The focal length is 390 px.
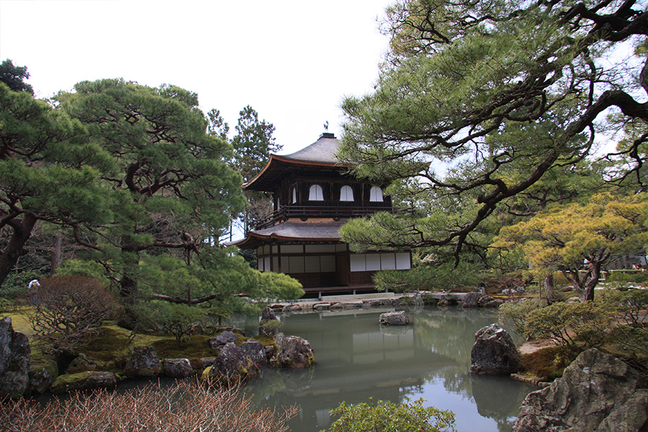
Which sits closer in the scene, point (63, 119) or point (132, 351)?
point (63, 119)

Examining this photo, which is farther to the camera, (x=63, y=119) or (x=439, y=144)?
(x=63, y=119)

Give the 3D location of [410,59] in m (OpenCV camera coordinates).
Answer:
(0.87, -1.58, 3.91)

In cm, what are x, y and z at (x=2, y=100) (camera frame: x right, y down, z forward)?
(-392, -141, 473)

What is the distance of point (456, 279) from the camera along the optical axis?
6.36 meters

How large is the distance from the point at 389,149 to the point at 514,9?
66.7 inches

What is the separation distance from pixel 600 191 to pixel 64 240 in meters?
15.0

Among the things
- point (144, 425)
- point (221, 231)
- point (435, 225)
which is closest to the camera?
point (144, 425)

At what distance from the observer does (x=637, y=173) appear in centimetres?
468

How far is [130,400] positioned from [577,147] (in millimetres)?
4391

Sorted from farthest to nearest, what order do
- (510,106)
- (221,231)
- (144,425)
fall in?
(221,231)
(510,106)
(144,425)

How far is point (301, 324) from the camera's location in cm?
1137

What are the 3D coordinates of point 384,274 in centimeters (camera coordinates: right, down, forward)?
(94, 92, 610)

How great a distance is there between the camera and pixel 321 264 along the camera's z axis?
16531mm

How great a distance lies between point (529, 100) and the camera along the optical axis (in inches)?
150

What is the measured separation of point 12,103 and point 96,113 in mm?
2303

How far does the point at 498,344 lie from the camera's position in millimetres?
6219

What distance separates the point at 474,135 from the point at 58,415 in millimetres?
4146

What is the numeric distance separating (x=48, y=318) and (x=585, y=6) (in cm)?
809

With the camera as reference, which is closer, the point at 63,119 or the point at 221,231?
the point at 63,119

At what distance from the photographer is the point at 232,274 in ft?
24.6

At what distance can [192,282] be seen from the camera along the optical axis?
271 inches

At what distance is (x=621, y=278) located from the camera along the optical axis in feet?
21.0
